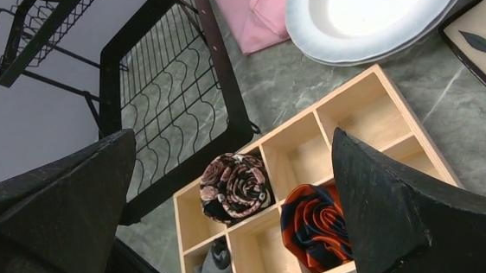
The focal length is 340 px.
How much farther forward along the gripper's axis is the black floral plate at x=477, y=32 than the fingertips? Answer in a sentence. It's 173 millimeters.
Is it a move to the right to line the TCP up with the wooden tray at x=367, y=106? yes
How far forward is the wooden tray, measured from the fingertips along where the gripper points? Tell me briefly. 152 millimeters along the approach axis.
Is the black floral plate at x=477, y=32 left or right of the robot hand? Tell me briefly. Right!
